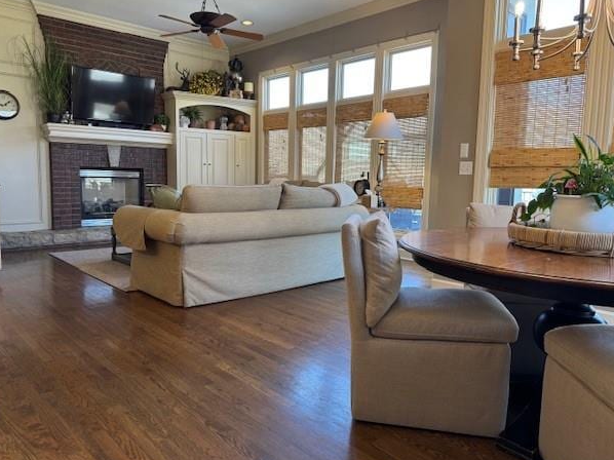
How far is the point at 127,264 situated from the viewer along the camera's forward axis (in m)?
4.77

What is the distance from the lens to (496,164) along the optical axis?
3925mm

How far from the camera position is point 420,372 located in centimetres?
176

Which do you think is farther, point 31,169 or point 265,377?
point 31,169

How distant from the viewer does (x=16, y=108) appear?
586cm

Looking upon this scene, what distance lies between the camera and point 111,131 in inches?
253

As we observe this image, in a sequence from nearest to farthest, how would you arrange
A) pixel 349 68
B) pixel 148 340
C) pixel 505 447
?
pixel 505 447 < pixel 148 340 < pixel 349 68

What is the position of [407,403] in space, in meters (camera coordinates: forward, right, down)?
(1.79, 0.40, 0.69)

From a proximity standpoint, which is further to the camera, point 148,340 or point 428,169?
point 428,169

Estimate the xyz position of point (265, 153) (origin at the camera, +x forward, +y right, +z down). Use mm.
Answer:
(7665, -716, -1317)

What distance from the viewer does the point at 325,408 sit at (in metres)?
1.96

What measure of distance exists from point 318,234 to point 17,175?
4.45m

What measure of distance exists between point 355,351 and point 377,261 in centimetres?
38

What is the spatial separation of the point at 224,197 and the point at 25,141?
4183mm

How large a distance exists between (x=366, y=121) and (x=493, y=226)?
354 cm

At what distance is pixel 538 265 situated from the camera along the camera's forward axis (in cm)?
144

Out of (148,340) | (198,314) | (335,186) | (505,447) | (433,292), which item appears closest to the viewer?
(505,447)

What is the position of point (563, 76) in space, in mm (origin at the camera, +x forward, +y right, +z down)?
(3561, 2035, -1220)

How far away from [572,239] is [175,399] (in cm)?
175

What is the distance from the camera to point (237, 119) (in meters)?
7.78

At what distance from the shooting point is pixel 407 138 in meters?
5.51

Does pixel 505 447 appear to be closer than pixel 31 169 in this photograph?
Yes

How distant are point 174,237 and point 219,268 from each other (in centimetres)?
48
